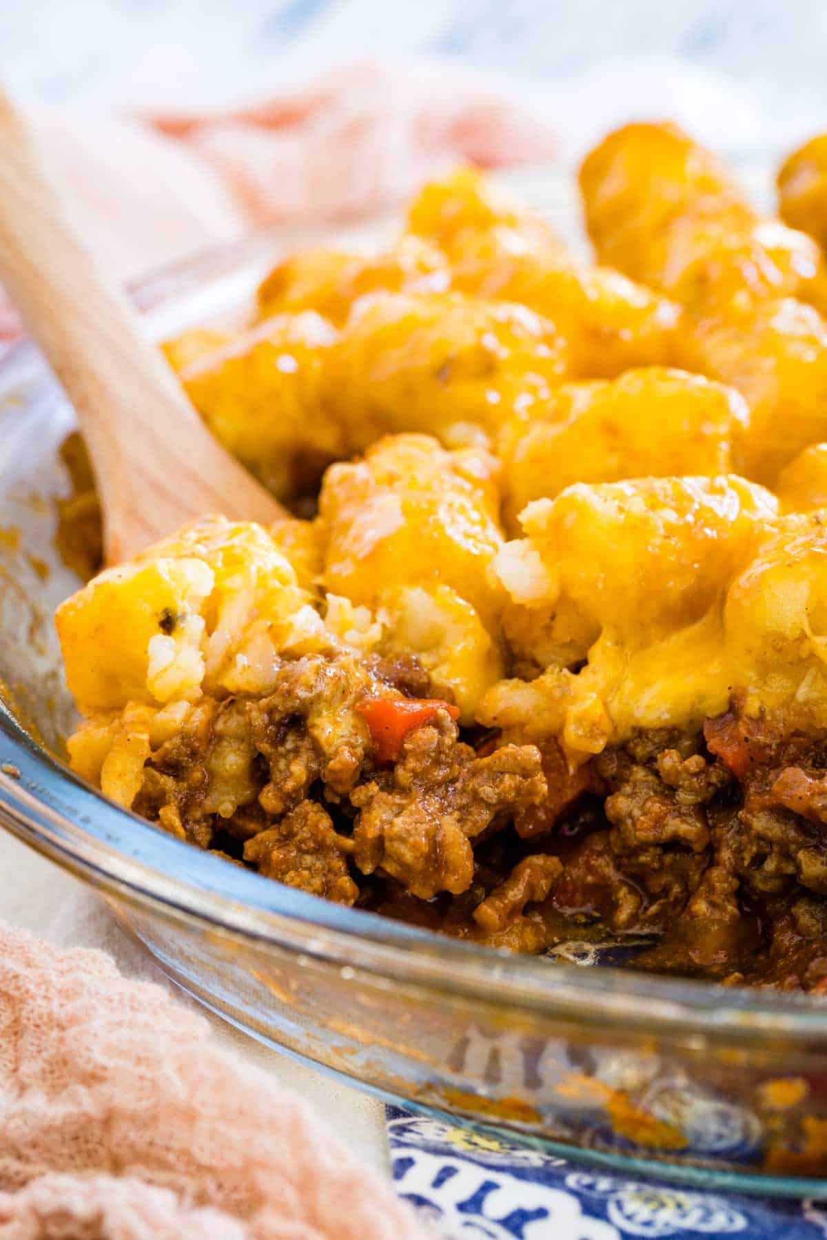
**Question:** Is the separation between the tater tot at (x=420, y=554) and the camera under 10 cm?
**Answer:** No

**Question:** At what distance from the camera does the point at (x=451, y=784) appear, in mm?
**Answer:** Maybe 234 mm.

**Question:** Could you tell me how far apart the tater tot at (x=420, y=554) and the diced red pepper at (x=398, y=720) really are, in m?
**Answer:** About 0.022 m, straight-line.

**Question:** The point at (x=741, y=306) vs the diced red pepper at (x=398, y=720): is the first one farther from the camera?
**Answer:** Yes

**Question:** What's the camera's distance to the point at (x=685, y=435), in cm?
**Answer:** I'd estimate 25.5 cm.

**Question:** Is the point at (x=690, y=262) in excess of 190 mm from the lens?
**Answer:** Yes

